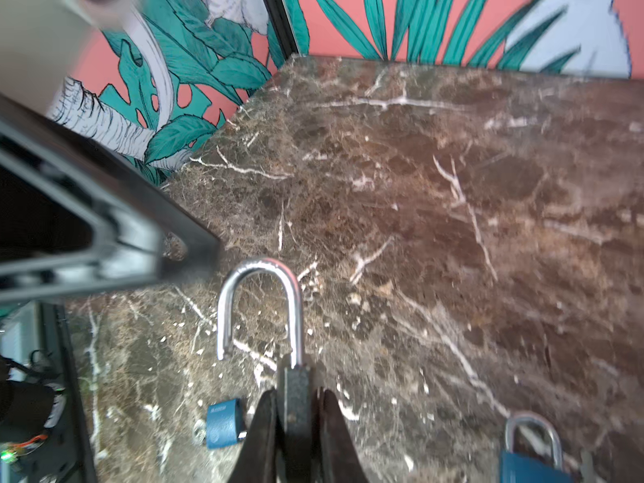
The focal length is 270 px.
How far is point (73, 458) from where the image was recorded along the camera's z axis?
0.282 metres

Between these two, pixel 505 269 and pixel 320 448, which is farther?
pixel 505 269

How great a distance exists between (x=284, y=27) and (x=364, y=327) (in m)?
0.693

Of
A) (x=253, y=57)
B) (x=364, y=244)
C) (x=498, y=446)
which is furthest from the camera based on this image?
(x=253, y=57)

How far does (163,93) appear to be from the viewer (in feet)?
1.781

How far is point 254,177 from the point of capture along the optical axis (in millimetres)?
467

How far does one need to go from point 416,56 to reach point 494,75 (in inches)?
6.34

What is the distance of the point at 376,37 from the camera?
547 millimetres

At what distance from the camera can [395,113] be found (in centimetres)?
44.0

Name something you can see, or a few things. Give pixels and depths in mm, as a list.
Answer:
- small dark metal padlock (292, 379): 76 mm

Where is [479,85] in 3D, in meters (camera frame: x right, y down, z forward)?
(0.219, -0.205, 0.415)

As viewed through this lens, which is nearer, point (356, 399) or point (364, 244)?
point (356, 399)

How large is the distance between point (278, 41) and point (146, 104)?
36.2 cm

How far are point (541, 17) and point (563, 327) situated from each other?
1.235 ft

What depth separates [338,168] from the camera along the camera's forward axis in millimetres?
415

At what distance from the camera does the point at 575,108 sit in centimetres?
34.7

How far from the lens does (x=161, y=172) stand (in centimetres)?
60.0

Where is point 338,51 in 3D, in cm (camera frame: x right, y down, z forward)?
(3.3, -39.6, 62.5)
